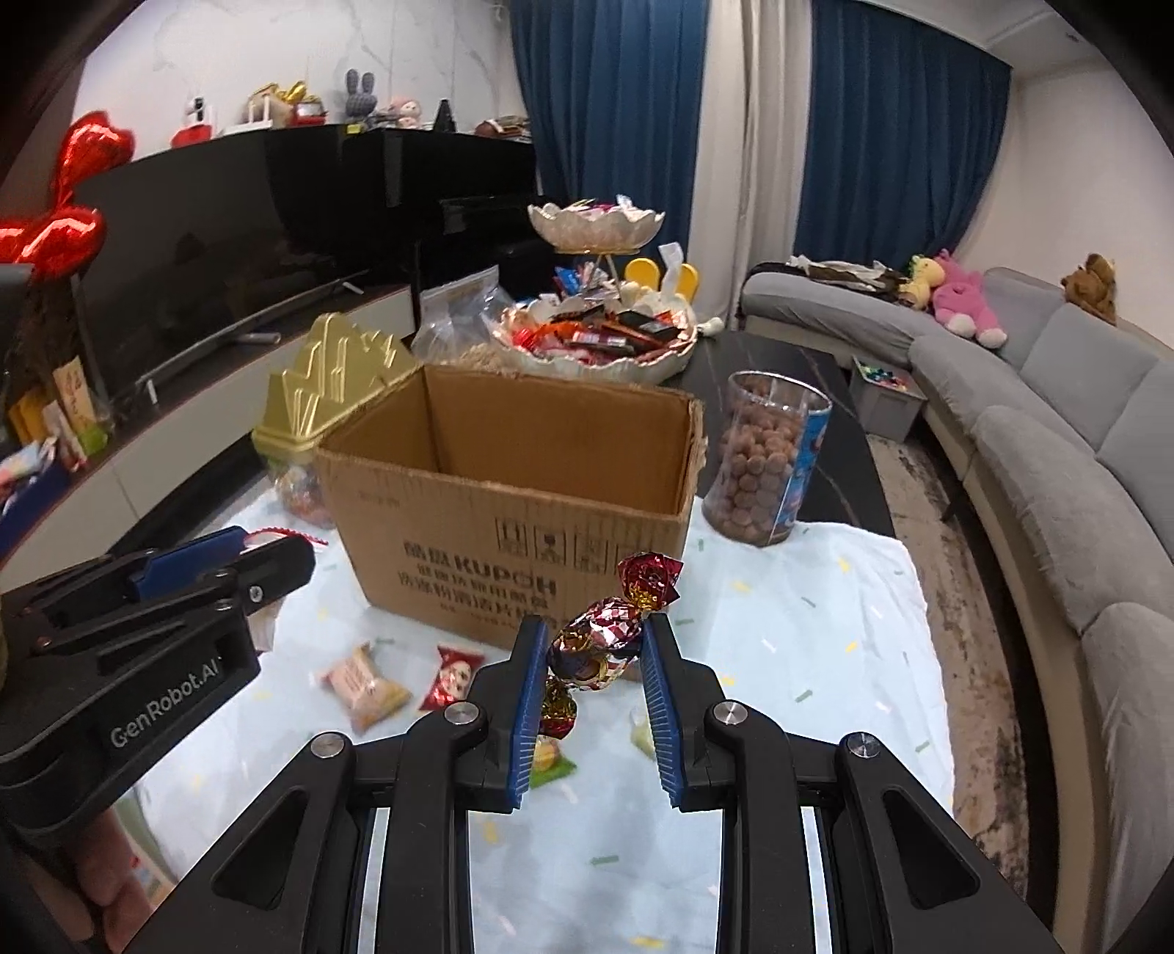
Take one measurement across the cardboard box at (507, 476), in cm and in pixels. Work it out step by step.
Physical size ≈ 20.2 cm
Edge pixels: (491, 643), (517, 377)
Size in pixels = sqrt((517 - 491)^2 + (643 - 377)^2) = 267 px
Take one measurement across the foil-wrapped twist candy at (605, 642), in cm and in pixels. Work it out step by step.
Physical size ≈ 1.8 cm
Edge pixels: (576, 617), (629, 663)
Size in pixels = sqrt((629 - 576)^2 + (663 - 617)^2) = 70 px
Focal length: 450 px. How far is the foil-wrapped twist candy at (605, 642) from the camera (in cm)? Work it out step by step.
Distance = focal length * physical size / size in pixels = 450 * 1.8 / 70 = 11.6 cm
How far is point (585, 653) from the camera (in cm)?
10.8
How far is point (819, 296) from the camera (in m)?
1.550
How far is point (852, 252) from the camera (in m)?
1.943
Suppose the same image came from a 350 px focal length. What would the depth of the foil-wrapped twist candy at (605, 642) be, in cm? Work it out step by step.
Distance = focal length * physical size / size in pixels = 350 * 1.8 / 70 = 9.0 cm
